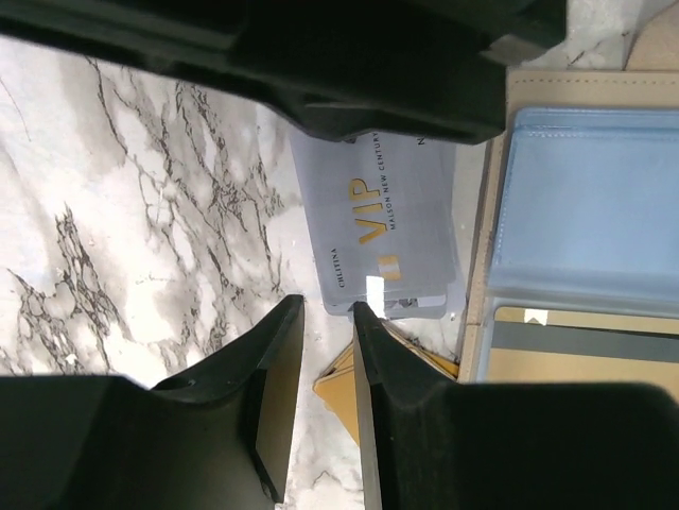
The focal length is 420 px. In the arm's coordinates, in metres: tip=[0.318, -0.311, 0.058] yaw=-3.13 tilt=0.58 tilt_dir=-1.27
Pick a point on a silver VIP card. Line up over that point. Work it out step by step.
Silver VIP card: at (378, 190)
Going straight down, the gripper lands at: (342, 279)
Offset right in the picture ≈ 0.015 m
Offset up in the picture ≈ 0.039 m
Picture right, in the arm's axes = (cos(yaw), sin(yaw)) = (cos(-3.13), sin(-3.13)) = (-1.000, -0.012)
Picture up, in the arm's axes = (-sin(yaw), cos(yaw)) = (0.012, -1.000)
Move = offset right × picture right + offset up × picture up = 0.015 × (-1.000, -0.012) + 0.039 × (0.012, -1.000) = (-0.015, -0.039) m
New position = tip + move = (0.318, -0.311) + (-0.015, -0.039) = (0.303, -0.350) m
Distance to move = √((-0.015)² + (-0.039)²) = 0.042 m
Lined up before the move (within 0.02 m)? 0.042 ≥ 0.02, so no
